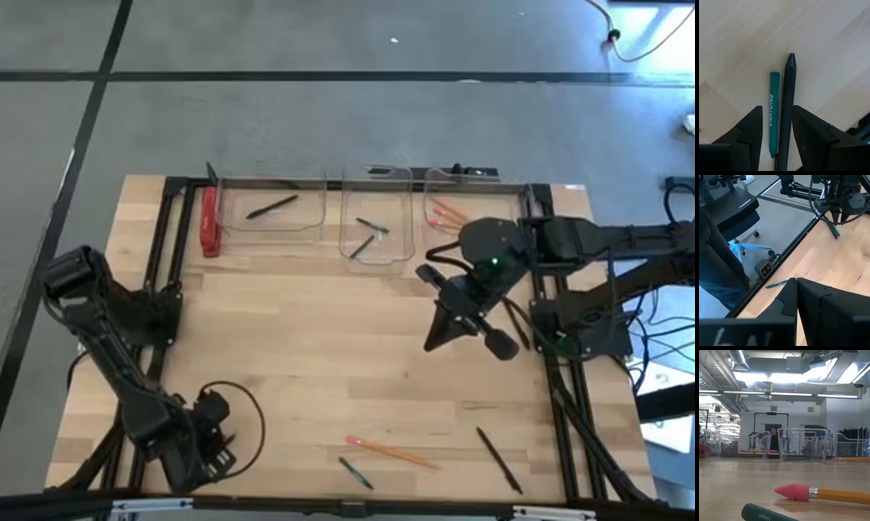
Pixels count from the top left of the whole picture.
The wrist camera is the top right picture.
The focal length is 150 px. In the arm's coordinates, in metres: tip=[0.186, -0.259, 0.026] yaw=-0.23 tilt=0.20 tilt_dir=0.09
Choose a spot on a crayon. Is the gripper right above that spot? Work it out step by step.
Crayon: pixel (772, 111)
Going straight down, the gripper lands at: (766, 98)
Offset right in the picture ≈ 0.005 m
Offset up in the picture ≈ -0.012 m
Picture right, in the arm's axes = (cos(yaw), sin(yaw)) = (cos(-0.23), sin(-0.23)) = (0.974, -0.228)
Picture up, in the arm's axes = (-sin(yaw), cos(yaw)) = (0.228, 0.974)
Move = offset right × picture right + offset up × picture up = 0.005 × (0.974, -0.228) + (-0.012) × (0.228, 0.974) = (0.002, -0.013) m
Target = tip + move = (0.186, -0.259) + (0.002, -0.013) = (0.188, -0.272) m
Length of the move = √(0.002² + (-0.013)²) = 0.013 m
Lined up (within 0.02 m)? 0.013 < 0.02, so yes
